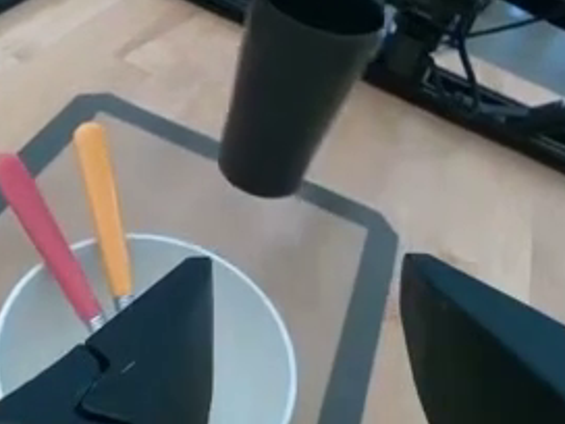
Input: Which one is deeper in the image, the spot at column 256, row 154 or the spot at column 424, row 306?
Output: the spot at column 256, row 154
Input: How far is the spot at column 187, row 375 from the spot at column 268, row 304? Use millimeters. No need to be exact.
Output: about 295 mm
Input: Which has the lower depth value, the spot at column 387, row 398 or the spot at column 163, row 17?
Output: the spot at column 387, row 398
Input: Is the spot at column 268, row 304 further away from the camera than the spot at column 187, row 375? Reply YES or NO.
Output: YES
